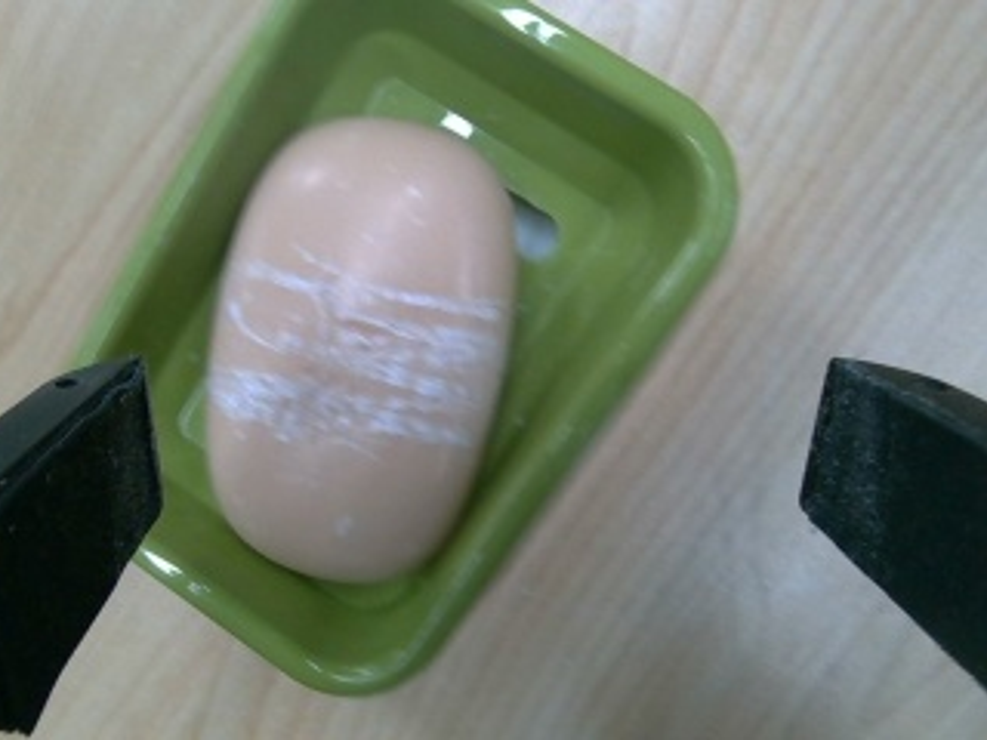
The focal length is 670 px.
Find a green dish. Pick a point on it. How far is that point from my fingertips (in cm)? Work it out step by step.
Where the fingertips would meet: at (470, 382), depth ≈ 11.2 cm
Green dish: at (602, 146), depth ≈ 12.0 cm
Forward = object depth - fingertip depth = 12.0 - 11.2 = 0.8 cm
Right of the fingertips ≈ 2.5 cm
Down from the fingertips ≈ -4.2 cm
Total distance = sqrt(forward^2 + right^2 + down^2) = sqrt(0.8^2 + 2.5^2 + (-4.2)^2) = 5.0 cm
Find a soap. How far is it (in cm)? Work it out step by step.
Location: (368, 285)
Opposite edges: (326, 579), (391, 121)
Size in the image = sqrt((391 - 326)^2 + (579 - 121)^2) = 463 px
Real size ≈ 8.6 cm
Distance from the camera = focal length * real size / size in the image = 670 * 8.6 / 463 = 12.4 cm
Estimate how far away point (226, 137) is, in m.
0.12
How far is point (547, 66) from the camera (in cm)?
11.2
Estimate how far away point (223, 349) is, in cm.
12.3
